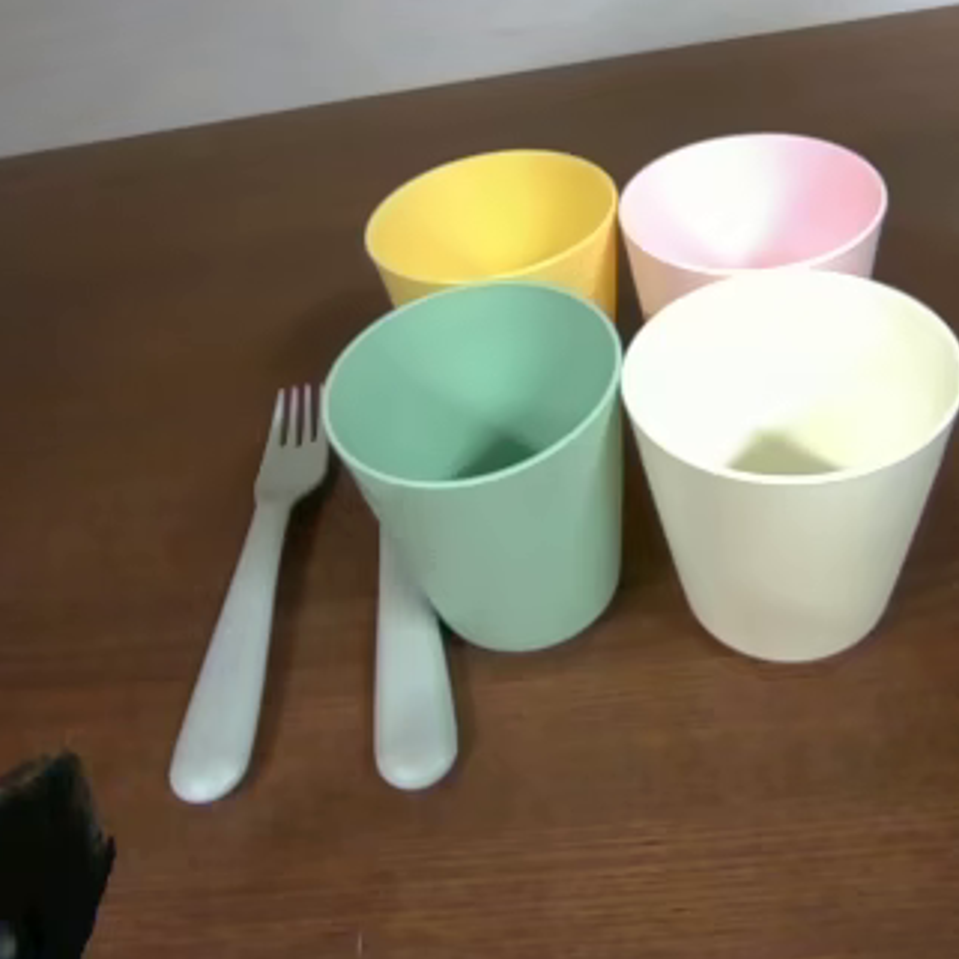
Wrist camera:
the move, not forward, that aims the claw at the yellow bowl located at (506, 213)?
2.3 cm to the left and 0.1 cm up
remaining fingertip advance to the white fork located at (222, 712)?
approx. 14.1 cm
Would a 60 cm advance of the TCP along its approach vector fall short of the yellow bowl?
nope
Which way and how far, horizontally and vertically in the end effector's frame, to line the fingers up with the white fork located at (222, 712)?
9.8 cm to the left and 11.2 cm down
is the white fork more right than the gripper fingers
nope
